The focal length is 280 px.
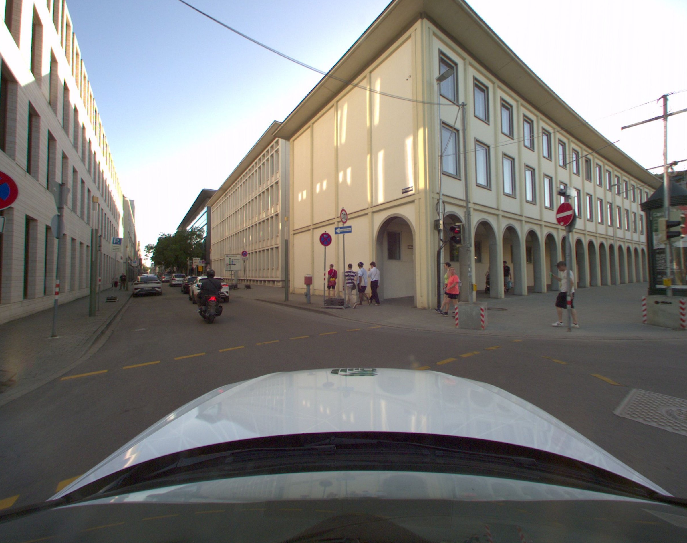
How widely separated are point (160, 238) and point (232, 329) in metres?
73.2

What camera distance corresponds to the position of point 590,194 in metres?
21.6

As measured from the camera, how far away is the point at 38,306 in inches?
441

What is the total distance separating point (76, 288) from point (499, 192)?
80.9ft

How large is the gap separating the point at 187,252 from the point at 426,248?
231 feet

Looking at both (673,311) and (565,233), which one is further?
(565,233)

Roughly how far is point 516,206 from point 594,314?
7885 mm

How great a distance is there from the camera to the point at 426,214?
10270 mm

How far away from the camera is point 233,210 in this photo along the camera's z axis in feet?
137

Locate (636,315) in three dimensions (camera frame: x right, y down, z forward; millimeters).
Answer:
(8860, 1294, 8209)

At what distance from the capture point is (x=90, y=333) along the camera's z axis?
751cm

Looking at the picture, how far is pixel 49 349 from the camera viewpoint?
5.87 metres

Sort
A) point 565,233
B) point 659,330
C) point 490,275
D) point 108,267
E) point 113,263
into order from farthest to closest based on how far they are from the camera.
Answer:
point 113,263, point 108,267, point 565,233, point 490,275, point 659,330

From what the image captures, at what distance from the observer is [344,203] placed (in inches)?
574

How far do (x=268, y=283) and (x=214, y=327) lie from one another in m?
22.4

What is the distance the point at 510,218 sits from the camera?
1423cm

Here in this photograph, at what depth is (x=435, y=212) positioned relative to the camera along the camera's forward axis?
1043 centimetres

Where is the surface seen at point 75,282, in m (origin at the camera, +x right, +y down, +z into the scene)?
(-16.13, 0.62, 17.16)

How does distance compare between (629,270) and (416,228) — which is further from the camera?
(629,270)

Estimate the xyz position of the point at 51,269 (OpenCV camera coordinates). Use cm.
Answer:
(-1341, -11, 1308)

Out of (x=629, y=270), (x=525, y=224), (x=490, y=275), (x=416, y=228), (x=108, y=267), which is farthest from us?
(x=108, y=267)

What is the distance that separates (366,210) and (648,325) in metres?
9.98

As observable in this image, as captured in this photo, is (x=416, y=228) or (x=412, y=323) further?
(x=416, y=228)
